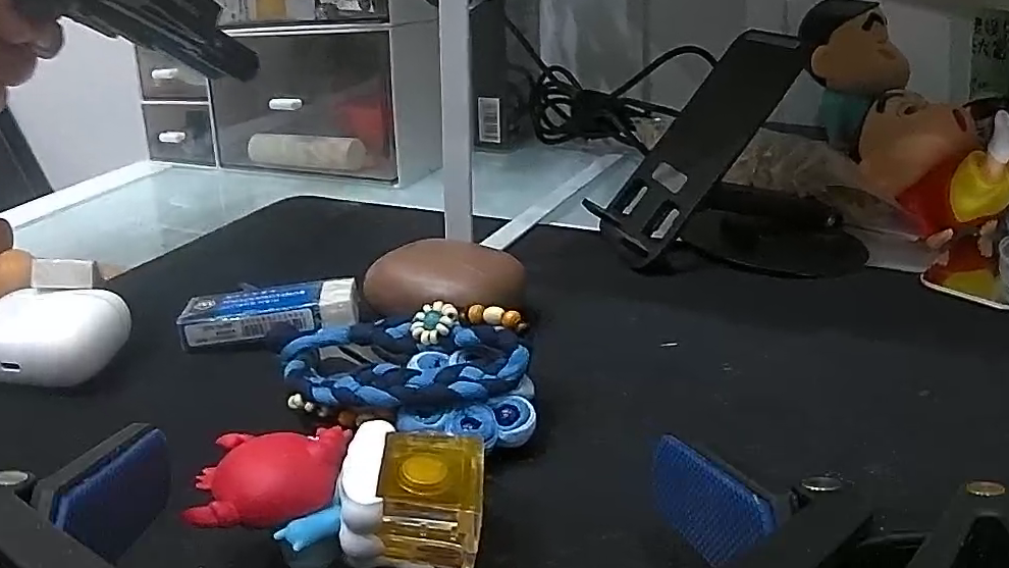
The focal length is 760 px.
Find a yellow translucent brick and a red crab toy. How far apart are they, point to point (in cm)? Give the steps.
Yellow translucent brick: at (429, 487), depth: about 14.4 cm
Red crab toy: at (271, 478), depth: about 14.5 cm
Difference in the image plane: about 3.2 cm
Depth difference = 14.5 - 14.4 = 0.1 cm
Total distance = sqrt(difference in the image plane^2 + depth difference^2) = sqrt(3.2^2 + 0.1^2) = 3.2 cm
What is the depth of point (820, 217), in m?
0.30
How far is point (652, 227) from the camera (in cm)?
30.1
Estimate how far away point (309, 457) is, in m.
0.15
